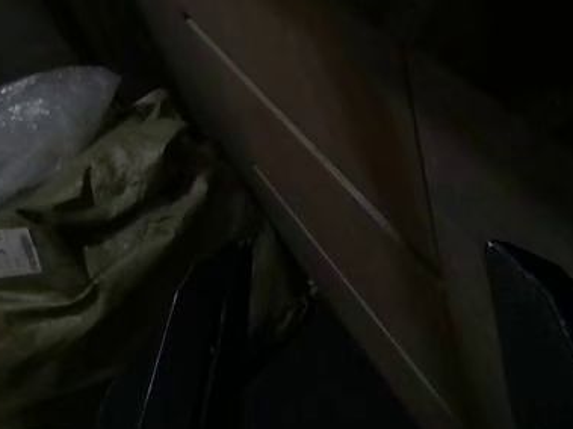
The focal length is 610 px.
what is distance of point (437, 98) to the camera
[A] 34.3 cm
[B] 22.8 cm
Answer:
B
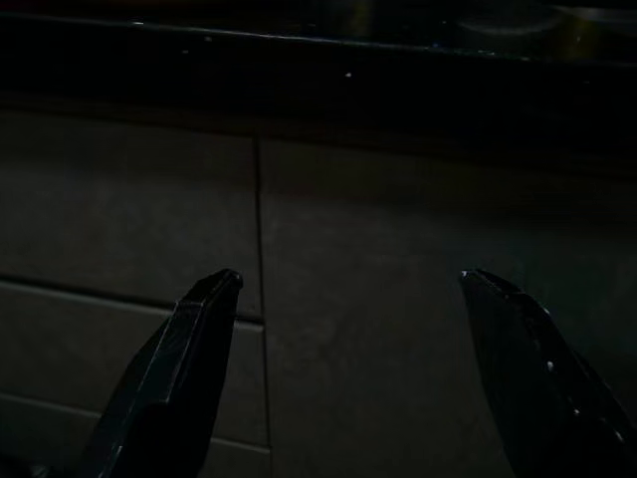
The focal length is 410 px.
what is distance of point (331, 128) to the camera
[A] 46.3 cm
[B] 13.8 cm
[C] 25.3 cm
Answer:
C
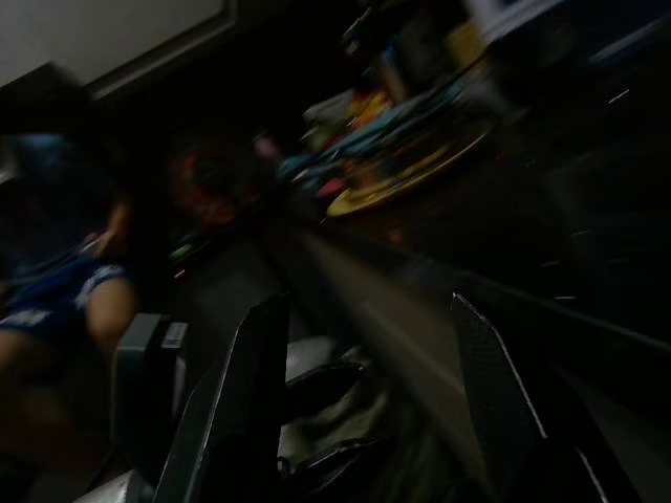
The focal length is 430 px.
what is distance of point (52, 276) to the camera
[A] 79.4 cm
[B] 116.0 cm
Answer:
B
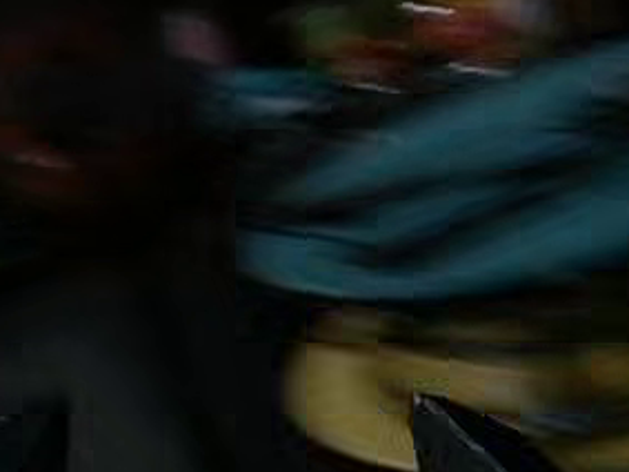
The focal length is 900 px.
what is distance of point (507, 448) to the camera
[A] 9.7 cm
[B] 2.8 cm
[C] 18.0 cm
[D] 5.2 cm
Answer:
A
